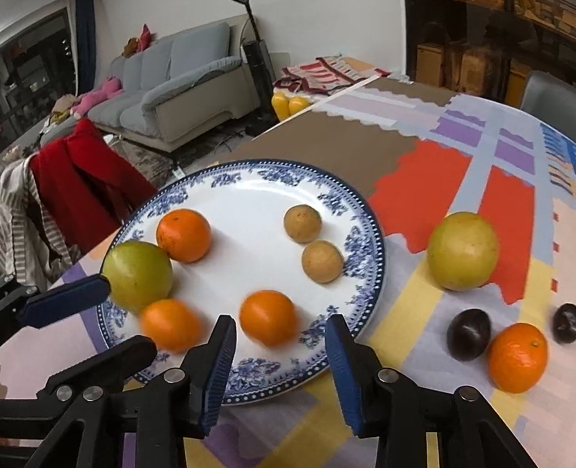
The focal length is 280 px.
Say how far pixel (301, 432) is from pixel (192, 331). [cm] Just the number.

8.0

How far off is pixel (301, 432) from whoever took this picture (cm)? Just the number.

11.7

Give me the range from the camera to pixel (192, 331). [cm] Just the number.

14.4

Measure how far pixel (369, 91) and pixel (353, 23) are from each other. [cm] Just the number.

120.6

How far into the scene is pixel (369, 91), counting from the camera (cm)? Just the number.

43.4

depth check: pixel (443, 82) vs pixel (355, 230), which is farther

pixel (443, 82)

Quick check: how far is pixel (361, 248) from pixel (443, 82) (cm)? Just the number.

121.0

Which is nearest the camera out of pixel (353, 23) and pixel (361, 248)?

pixel (361, 248)

